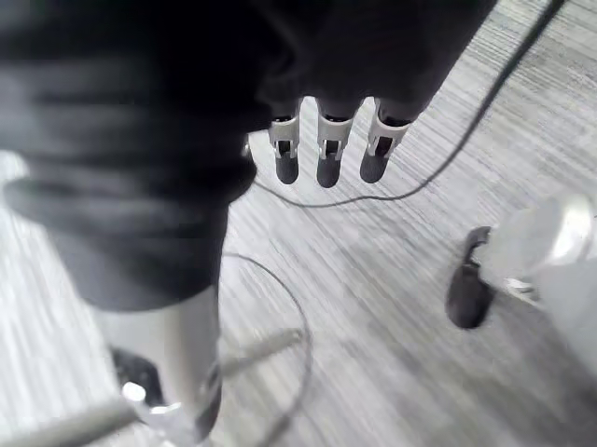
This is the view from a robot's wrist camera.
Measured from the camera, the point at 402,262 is 58.2 cm away.
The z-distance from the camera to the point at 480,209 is 54.3 cm.
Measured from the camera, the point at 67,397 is 83.6 cm away.
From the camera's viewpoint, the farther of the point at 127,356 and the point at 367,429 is the point at 367,429.
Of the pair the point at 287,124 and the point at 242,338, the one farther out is the point at 242,338.
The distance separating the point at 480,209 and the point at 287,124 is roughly 55.2 cm.
